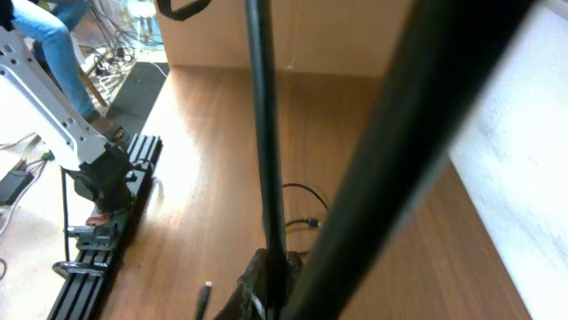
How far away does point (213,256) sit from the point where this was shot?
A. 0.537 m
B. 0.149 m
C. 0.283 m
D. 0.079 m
A.

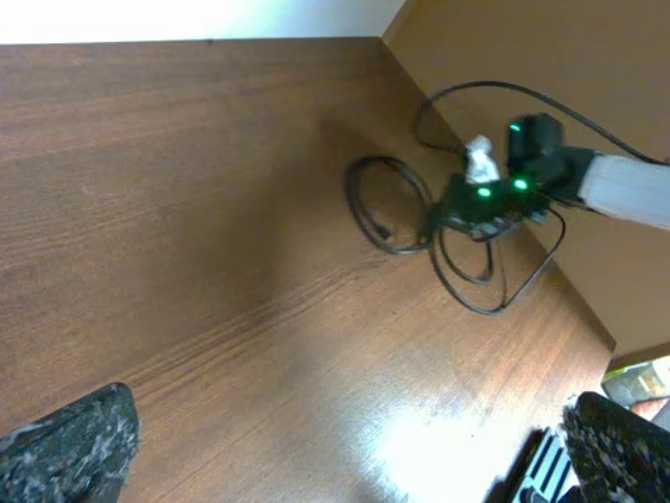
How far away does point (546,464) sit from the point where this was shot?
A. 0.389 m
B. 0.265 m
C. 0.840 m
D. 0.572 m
D.

